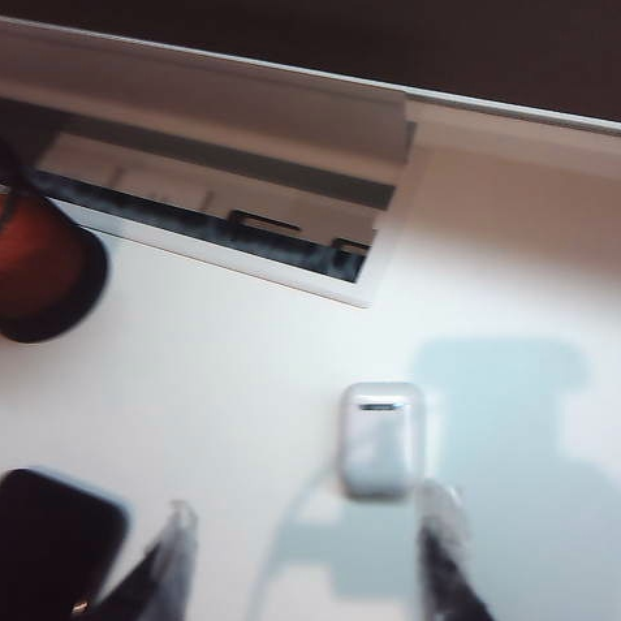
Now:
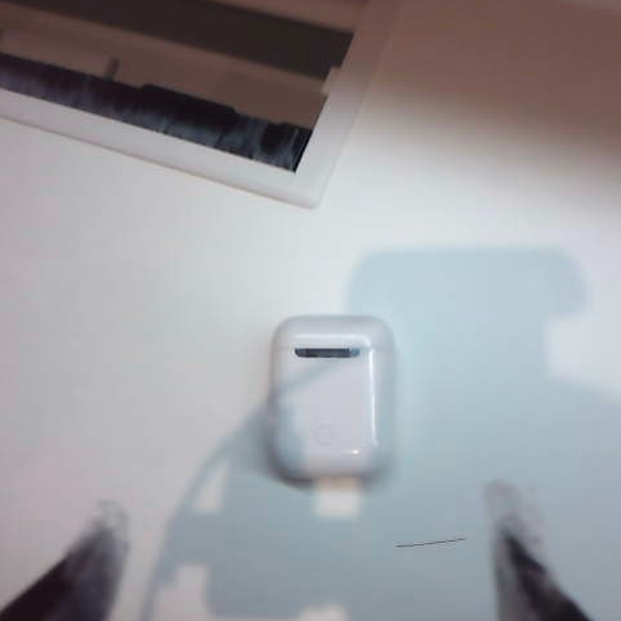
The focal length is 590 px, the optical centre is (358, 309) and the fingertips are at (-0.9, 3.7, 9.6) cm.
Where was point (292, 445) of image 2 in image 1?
[354, 473]
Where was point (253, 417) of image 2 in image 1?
[327, 454]
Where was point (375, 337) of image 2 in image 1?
[411, 397]
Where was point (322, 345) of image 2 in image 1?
[375, 402]
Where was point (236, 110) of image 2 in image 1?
[313, 240]
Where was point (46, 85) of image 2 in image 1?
[181, 223]
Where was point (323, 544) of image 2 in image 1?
[378, 545]
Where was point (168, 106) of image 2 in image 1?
[267, 238]
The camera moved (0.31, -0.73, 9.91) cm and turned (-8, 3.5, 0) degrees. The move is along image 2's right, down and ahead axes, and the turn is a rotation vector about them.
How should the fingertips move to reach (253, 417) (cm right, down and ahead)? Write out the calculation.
Same point in image 1: (327, 454)
Lens distortion: small
With the camera's turn undone = (327, 454) rotated by (8, -3.5, 0) degrees = (292, 369)
Shift in y = 369 - 417 = -48 px
Pixels from centre = 369 - 309 = 60 px
Depth = (focal length · move down - pixels from centre · move ahead) / shift = (590 · (-0.73) - 60 · 9.91) / (-48) = (-430.7 - 594.6) / (-48) = -1025.3 / (-48) = 21.4 cm
Right of the camera = (x - centre x) · depth / focal length = (253 - 358) · 21.4 / 590 = -3.8 cm
Down from the camera = (y - centre y) · depth / focal length = (417 - 309) · 21.4 / 590 = 3.9 cm
Offset = (right, down, depth) - fingertips = (-3.8, 3.9, 21.4) - (-0.9, 3.7, 9.6) = (-2.9, 0.2, 11.8) cm
Between the fingers? no
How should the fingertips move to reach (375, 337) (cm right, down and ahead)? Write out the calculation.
Same point in image 1: (411, 397)
Lens distortion: small
With the camera's turn undone = (411, 397) rotated by (8, -3.5, 0) degrees = (374, 314)
Shift in y = 314 - 337 = -23 px
Pixels from centre = 314 - 309 = 5 px
Depth = (focal length · move down - pixels from centre · move ahead) / shift = (590 · (-0.73) - 5 · 9.91) / (-23) = (-430.7 - 49.55) / (-23) = -480.25 / (-23) = 20.9 cm
Right of the camera = (x - centre x) · depth / focal length = (375 - 358) · 20.9 / 590 = 0.6 cm
Down from the camera = (y - centre y) · depth / focal length = (337 - 309) · 20.9 / 590 = 1.0 cm
Offset = (right, down, depth) - fingertips = (0.6, 1.0, 20.9) - (-0.9, 3.7, 9.6) = (1.5, -2.7, 11.3) cm
Between the fingers? no
